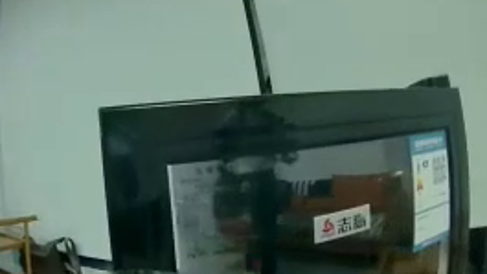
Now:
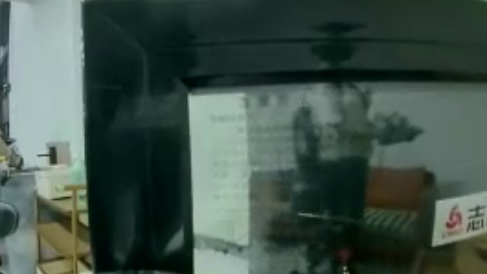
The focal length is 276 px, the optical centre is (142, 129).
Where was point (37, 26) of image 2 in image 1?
out of view
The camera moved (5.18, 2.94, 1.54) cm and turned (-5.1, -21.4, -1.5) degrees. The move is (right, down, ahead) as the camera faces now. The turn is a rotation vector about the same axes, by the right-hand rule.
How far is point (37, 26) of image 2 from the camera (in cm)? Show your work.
Same point in image 1: out of view, so can't triangulate
Depth ≈ 257.6 cm
